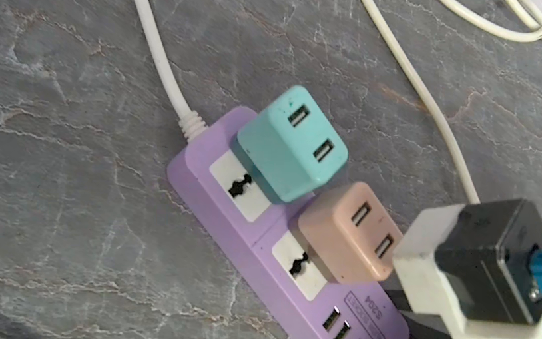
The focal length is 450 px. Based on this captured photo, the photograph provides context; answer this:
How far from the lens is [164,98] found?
10.02 inches

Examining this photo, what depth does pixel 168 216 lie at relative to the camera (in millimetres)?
240

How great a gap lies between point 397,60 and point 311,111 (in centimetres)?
17.3

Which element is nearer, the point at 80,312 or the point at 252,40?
the point at 80,312

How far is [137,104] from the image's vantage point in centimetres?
24.7

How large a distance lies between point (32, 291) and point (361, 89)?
0.764 feet

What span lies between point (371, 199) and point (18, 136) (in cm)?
16.8

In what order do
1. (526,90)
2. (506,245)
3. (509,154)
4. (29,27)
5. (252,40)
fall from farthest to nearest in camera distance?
(526,90) > (509,154) > (252,40) > (29,27) > (506,245)

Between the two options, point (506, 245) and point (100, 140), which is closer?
point (506, 245)

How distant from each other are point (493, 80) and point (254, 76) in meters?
0.239

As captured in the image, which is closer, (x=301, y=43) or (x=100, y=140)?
(x=100, y=140)

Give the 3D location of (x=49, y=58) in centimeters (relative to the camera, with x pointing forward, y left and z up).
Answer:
(23.3, 10.9, 5.1)

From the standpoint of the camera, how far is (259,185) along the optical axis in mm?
226

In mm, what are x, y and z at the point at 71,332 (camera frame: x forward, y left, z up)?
(208, 91, -70)

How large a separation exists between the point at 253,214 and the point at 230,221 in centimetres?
1.3

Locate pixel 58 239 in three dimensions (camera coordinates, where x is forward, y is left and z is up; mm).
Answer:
(215, 99, -31)

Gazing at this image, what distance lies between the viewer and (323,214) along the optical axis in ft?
0.668

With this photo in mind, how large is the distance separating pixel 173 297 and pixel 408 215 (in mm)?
174

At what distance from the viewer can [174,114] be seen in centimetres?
25.5

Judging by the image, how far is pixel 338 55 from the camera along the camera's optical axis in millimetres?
321

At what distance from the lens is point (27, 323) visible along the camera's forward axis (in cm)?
20.2

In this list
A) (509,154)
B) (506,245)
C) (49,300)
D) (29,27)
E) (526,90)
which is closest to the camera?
(506,245)

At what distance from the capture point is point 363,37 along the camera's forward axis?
0.336 metres
